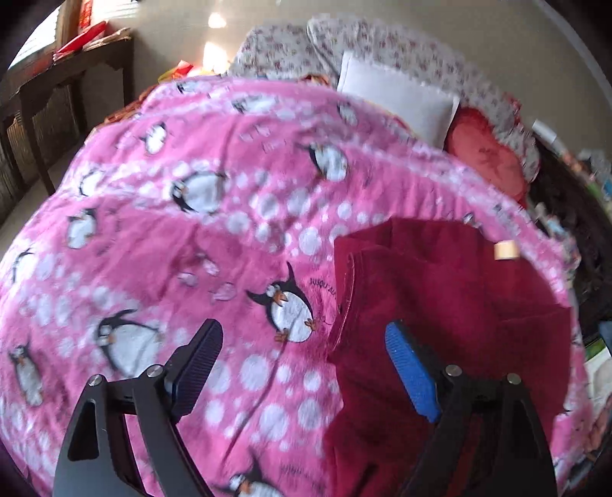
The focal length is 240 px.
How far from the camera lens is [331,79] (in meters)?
0.593

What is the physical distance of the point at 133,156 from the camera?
196 millimetres

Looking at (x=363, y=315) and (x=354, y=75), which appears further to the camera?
(x=354, y=75)

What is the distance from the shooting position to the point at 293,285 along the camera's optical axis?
0.173 meters

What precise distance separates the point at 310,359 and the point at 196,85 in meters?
0.447

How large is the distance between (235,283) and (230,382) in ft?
0.226

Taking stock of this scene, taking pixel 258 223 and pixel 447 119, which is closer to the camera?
pixel 258 223

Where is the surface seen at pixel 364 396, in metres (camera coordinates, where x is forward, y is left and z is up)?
(0.122, -0.037, -0.085)

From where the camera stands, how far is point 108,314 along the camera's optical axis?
11.6 centimetres

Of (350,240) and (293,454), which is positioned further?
(350,240)

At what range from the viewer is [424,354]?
7.9cm

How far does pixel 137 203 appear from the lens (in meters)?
0.166

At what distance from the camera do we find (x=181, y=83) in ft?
0.992

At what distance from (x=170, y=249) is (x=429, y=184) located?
0.253 metres

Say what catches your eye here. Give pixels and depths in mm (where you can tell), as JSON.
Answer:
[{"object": "dark red garment", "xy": [440, 306], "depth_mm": 142}, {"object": "red cushion", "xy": [485, 156], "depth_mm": 560}, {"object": "white pillow", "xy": [398, 103], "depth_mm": 532}, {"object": "floral quilt", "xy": [298, 42]}, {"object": "pink blanket", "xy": [160, 244], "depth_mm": 152}, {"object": "small tan tag", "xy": [506, 250], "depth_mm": 183}]

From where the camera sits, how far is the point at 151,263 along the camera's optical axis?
0.471 feet

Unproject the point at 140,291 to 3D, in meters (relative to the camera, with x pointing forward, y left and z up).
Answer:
(0.133, 0.112, -0.024)

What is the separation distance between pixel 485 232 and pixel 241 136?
11.08 inches
